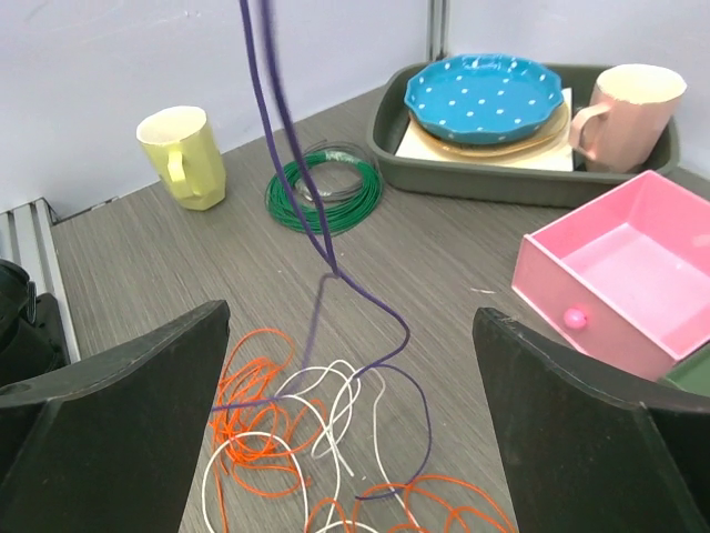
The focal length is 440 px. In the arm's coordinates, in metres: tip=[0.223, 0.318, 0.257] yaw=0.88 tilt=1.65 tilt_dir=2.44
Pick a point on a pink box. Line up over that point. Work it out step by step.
Pink box: pixel (615, 272)
Going straight down, the gripper lands at: (383, 515)
Offset right in the image ≈ 0.244 m
Offset up in the image ≈ 0.209 m
Image right, in the arm's axes = (cos(yaw), sin(yaw)) = (cos(0.88), sin(0.88)) = (0.637, 0.771)
Image up, in the arm's axes = (-sin(yaw), cos(yaw)) = (-0.771, 0.637)
Move = offset right · image right + offset up · image up = 0.244 · (0.637, 0.771) + 0.209 · (-0.771, 0.637) = (-0.006, 0.321) m
New position = tip + move = (0.223, 0.318) + (-0.006, 0.321) = (0.217, 0.639) m
Distance to move = √((-0.006)² + 0.321²) = 0.321 m
Lined up to begin with (within 0.02 m)? 0.321 ≥ 0.02, so no
